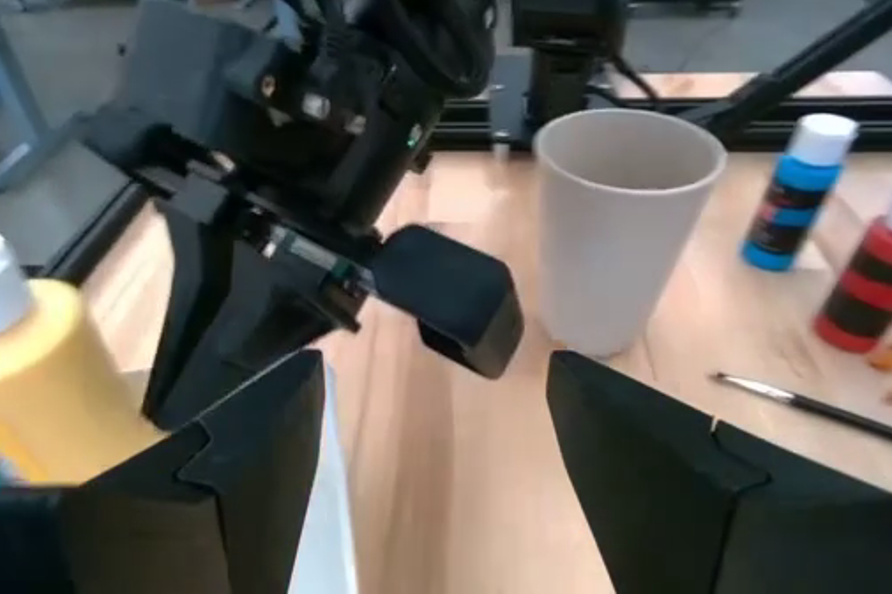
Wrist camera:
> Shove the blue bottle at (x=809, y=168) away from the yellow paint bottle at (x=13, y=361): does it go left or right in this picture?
right
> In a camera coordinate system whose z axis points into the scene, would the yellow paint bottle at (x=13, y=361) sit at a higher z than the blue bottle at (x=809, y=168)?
no
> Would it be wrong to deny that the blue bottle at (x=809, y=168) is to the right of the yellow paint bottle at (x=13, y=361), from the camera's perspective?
yes
